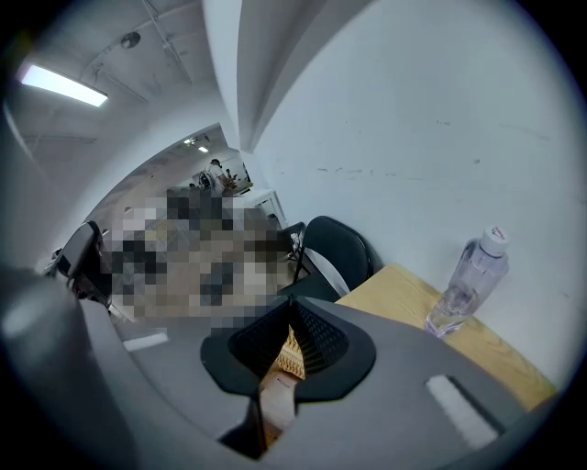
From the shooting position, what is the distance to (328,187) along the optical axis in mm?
517

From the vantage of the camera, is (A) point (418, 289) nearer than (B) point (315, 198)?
Yes

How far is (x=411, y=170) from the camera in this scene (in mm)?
203

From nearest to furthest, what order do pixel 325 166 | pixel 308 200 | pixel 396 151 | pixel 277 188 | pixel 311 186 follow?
pixel 396 151 → pixel 325 166 → pixel 311 186 → pixel 308 200 → pixel 277 188

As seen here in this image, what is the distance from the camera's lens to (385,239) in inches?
13.69

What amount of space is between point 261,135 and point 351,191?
1071 millimetres

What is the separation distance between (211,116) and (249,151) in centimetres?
101.7

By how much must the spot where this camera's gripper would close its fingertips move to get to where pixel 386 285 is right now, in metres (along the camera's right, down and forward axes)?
(0.238, 0.086, 0.192)

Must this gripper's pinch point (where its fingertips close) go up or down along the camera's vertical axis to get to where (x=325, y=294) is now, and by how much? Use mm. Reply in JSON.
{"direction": "down", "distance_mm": 287}

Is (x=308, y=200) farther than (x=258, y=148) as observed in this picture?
No

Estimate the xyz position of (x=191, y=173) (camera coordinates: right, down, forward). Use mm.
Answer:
(-4700, -2533, 5132)

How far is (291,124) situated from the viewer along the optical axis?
20.97 inches

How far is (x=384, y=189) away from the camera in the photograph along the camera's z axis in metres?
0.285

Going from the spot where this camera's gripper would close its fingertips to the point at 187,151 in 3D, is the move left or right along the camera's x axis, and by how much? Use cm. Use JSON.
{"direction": "left", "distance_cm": 467.7}

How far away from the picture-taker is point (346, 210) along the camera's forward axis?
47.5cm

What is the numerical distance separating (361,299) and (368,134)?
0.384m

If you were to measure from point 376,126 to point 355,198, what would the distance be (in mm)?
217

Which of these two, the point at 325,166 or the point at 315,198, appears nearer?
the point at 325,166

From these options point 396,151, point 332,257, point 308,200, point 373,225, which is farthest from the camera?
point 308,200

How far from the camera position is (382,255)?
1.267 feet

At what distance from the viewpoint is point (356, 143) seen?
0.295m

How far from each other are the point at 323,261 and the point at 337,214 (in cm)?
56.9

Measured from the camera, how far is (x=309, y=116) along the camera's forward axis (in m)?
0.396

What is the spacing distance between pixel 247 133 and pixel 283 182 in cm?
83.4

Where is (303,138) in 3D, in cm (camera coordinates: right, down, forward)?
(3.3, -37.9, 50.9)

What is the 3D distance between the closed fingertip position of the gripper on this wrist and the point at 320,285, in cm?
69.5

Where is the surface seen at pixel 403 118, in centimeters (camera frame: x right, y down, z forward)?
(18.8, -19.4, 16.4)
